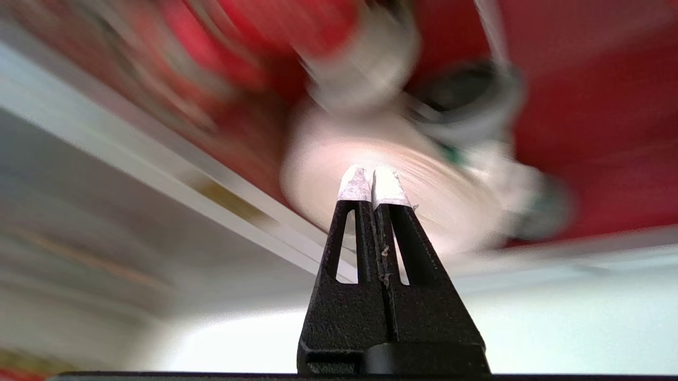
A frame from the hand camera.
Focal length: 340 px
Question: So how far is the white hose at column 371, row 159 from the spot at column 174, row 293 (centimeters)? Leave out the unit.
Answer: 57.5

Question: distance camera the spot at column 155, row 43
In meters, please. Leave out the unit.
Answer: 0.261

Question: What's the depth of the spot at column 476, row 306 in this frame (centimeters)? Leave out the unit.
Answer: 44.7

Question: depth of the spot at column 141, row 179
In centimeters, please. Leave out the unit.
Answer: 32.7

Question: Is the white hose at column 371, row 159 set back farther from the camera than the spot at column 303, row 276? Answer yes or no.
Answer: No.

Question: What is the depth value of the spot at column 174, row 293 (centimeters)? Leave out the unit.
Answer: 69.8

